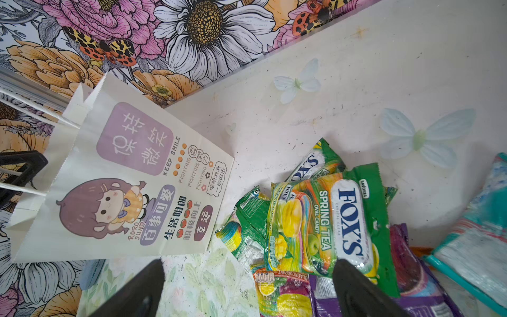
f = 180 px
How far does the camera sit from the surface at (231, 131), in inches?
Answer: 17.8 in
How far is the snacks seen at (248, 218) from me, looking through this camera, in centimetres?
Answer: 32.5 cm
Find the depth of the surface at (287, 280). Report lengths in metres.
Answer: 0.258 m
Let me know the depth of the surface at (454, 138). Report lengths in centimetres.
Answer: 24.3 cm
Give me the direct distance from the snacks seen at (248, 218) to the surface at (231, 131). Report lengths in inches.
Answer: 8.6 in
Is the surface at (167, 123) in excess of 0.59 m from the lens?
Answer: nope
